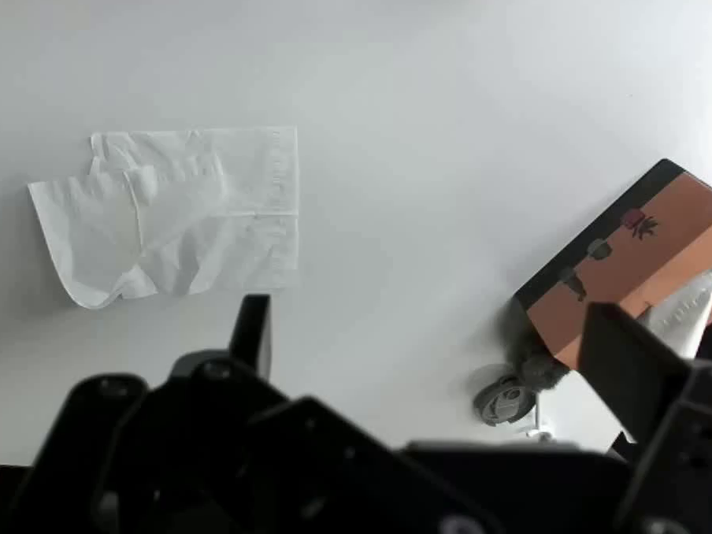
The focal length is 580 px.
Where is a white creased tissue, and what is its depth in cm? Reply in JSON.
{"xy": [175, 220], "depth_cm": 65.5}
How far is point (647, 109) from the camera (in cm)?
63.5
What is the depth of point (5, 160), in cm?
60.9
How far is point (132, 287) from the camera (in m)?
0.70
